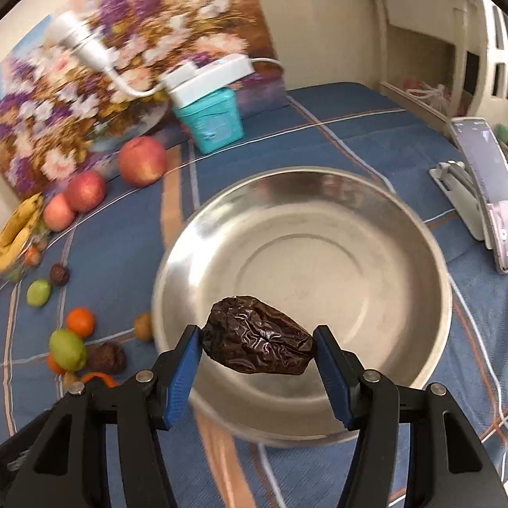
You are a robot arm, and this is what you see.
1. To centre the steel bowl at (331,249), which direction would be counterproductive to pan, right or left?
Left
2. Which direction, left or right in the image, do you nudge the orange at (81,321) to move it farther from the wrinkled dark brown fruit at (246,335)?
Left
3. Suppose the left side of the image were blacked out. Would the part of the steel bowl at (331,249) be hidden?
No
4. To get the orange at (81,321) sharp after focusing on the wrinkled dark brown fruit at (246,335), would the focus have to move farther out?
Yes
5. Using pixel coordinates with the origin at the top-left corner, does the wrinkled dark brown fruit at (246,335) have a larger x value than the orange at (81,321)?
Yes
